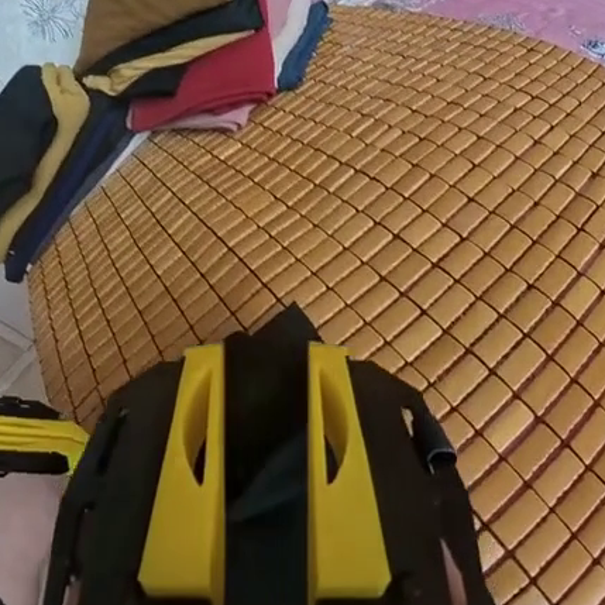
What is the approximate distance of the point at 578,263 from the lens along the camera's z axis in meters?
0.306

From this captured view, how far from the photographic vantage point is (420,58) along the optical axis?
55.8 cm

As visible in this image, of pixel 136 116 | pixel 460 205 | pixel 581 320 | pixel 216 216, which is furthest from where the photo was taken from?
pixel 136 116

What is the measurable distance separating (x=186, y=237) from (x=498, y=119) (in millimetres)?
411

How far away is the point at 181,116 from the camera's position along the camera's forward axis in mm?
579

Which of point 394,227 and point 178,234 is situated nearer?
point 394,227

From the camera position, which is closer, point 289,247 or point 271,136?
point 289,247

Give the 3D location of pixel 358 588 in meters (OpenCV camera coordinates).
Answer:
(0.010, 0.046, 0.054)

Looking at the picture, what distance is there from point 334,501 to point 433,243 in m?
0.332

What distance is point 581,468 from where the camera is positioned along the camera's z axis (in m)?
0.226

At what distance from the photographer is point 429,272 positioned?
35.0cm

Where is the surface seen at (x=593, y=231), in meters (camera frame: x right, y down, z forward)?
(0.273, -0.072, 0.317)

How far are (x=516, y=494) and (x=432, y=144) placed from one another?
37.1 cm

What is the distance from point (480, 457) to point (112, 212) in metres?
0.615

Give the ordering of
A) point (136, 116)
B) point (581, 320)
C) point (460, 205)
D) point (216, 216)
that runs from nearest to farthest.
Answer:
point (581, 320), point (460, 205), point (216, 216), point (136, 116)

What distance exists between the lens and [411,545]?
0.060 metres

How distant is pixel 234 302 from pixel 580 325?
319mm

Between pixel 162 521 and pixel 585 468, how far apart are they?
291mm

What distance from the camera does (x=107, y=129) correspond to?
23.96 inches

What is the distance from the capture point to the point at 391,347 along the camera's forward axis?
32.1 cm

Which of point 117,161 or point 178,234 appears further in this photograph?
point 117,161

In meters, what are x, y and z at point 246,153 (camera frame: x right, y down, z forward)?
(-0.078, -0.216, 0.547)

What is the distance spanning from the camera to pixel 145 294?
0.454 m
